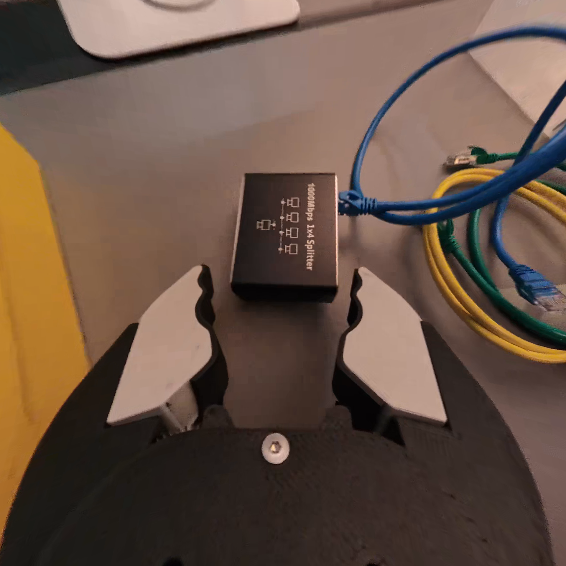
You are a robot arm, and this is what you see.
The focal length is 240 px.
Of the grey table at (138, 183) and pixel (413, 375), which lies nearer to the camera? pixel (413, 375)
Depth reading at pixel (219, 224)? approx. 0.179 metres
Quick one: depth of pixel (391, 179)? approx. 0.206 metres
